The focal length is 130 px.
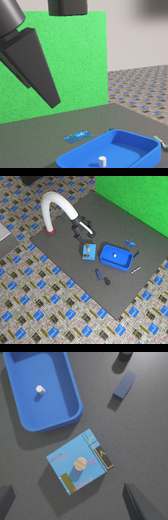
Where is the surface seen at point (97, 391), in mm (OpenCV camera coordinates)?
(35, -114, 331)

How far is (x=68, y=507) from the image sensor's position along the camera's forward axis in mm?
319

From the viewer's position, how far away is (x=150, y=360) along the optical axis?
1.067 feet

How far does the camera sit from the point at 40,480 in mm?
329

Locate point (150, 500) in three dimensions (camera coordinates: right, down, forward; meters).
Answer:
(0.156, 0.153, 0.306)

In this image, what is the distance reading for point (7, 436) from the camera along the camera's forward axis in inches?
13.49

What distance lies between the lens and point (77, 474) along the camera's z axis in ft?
0.878

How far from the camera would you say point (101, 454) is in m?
0.266

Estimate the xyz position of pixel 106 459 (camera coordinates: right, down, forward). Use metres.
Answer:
(0.046, 0.049, 0.265)

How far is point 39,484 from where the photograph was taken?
32.8 centimetres

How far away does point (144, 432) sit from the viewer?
0.316 m

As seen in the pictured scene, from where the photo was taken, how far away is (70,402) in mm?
331
